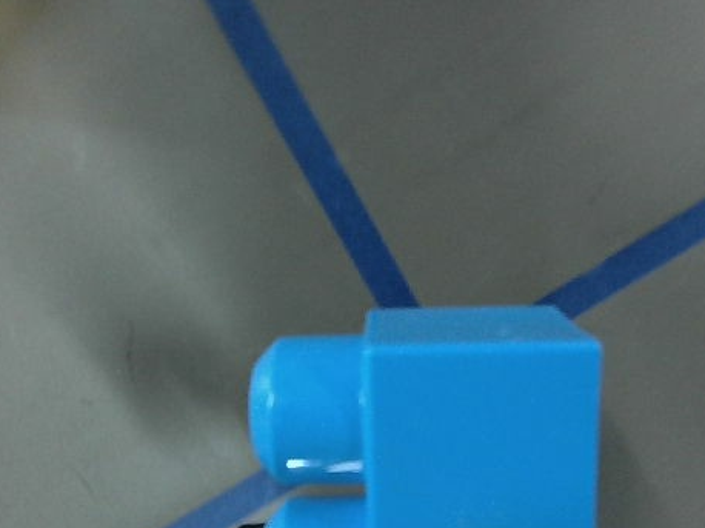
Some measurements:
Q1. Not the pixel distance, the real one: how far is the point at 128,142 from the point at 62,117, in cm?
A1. ~1.7 centimetres

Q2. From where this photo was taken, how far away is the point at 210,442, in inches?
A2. ~7.8 inches

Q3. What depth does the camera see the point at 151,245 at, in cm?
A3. ~19.1 centimetres

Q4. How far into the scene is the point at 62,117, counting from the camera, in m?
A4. ~0.186 metres

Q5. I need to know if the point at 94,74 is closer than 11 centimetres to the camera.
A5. no

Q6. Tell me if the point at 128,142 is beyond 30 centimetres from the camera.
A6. no

